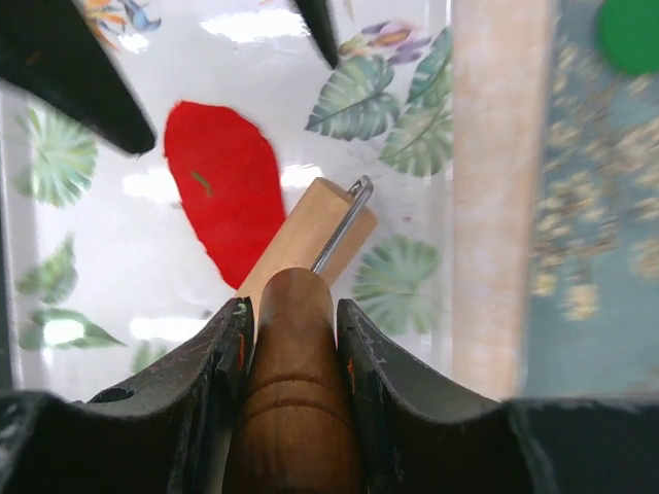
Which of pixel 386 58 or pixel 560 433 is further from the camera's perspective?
pixel 386 58

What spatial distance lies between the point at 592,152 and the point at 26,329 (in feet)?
1.38

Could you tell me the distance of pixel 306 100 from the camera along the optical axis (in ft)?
1.01

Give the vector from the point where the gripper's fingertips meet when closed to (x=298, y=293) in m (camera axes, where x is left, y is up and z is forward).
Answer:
(-0.002, 0.007, -0.010)

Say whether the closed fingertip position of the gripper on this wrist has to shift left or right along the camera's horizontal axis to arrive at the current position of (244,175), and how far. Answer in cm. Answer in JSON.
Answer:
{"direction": "left", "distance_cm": 4.8}

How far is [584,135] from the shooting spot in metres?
0.31

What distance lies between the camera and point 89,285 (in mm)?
317

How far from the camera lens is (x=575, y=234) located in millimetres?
315

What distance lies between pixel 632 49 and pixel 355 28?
183mm

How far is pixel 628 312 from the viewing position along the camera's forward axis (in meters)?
0.32

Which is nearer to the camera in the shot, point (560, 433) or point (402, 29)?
point (560, 433)

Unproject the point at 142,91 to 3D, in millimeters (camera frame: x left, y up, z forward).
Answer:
(132, 110, 307)

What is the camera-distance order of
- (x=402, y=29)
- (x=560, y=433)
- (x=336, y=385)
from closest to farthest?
(x=560, y=433), (x=336, y=385), (x=402, y=29)

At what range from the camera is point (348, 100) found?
0.31 m

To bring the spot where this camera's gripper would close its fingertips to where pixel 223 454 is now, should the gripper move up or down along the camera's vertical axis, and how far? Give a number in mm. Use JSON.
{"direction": "down", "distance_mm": 24}

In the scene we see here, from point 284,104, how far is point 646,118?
24.4 cm

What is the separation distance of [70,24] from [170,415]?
133mm

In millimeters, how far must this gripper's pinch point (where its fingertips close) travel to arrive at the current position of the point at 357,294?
173

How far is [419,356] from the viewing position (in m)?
0.32

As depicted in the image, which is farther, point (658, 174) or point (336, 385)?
point (658, 174)

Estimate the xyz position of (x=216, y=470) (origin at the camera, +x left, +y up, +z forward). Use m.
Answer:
(0.023, -0.046, 0.090)

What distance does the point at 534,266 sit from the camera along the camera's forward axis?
31.8 centimetres

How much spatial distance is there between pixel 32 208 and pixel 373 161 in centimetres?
25.0

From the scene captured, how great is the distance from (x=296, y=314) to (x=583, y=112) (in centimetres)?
27.8

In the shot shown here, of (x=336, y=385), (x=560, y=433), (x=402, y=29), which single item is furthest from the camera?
(x=402, y=29)

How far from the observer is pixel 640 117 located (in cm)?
30.8

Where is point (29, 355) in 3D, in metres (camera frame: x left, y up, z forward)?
(0.222, -0.080, 0.314)
